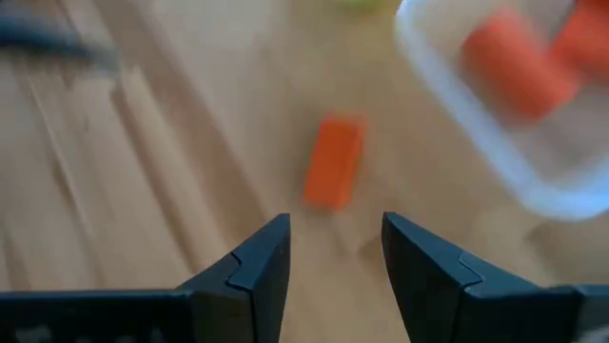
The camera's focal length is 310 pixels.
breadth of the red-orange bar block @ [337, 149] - 3.1 cm
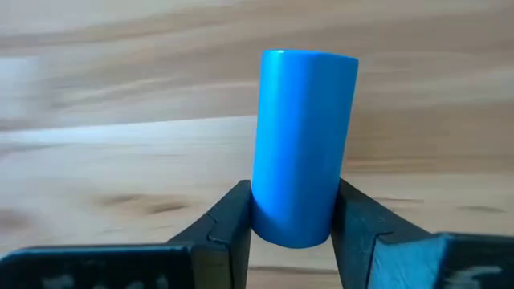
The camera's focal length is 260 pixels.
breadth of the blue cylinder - 2.7 cm
